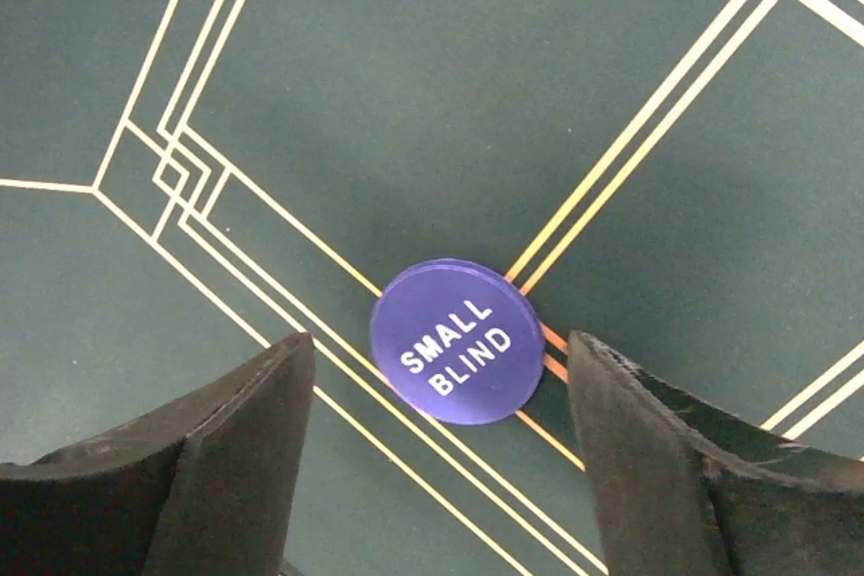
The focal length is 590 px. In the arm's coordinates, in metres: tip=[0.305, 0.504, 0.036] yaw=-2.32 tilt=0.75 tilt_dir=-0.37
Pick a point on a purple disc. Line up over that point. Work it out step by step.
Purple disc: pixel (456, 327)
Spot straight below the gripper: (452, 365)
Offset right in the picture ≈ 0.003 m
Offset up in the picture ≈ 0.011 m
Picture right, in the arm's axes = (cos(yaw), sin(yaw)) = (cos(-2.32), sin(-2.32)) = (-0.681, -0.732)
Picture up, in the arm's axes = (-sin(yaw), cos(yaw)) = (0.732, -0.681)
Move = offset right · picture right + offset up · picture up = 0.003 · (-0.681, -0.732) + 0.011 · (0.732, -0.681) = (0.006, -0.010) m
Goal = tip + move = (0.305, 0.504) + (0.006, -0.010) = (0.311, 0.494) m
Length of the move = √(0.006² + (-0.010)²) = 0.012 m
Lined up before the move (within 0.02 m)? 0.012 < 0.02, so yes
